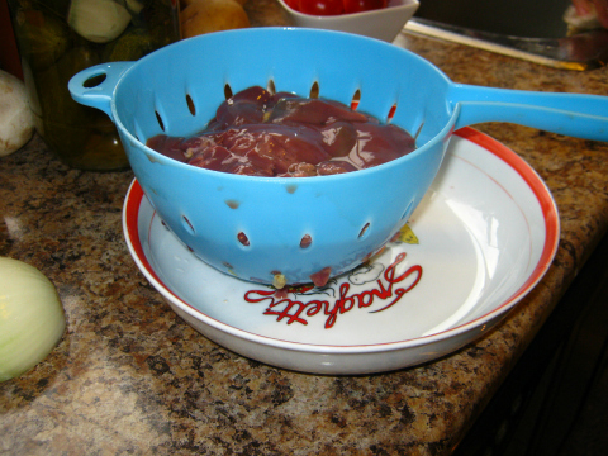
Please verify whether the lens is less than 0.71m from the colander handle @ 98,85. Yes.
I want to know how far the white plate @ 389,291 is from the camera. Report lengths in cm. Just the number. 37.3
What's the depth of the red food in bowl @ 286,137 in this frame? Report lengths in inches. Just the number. 13.9
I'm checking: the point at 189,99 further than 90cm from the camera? No.
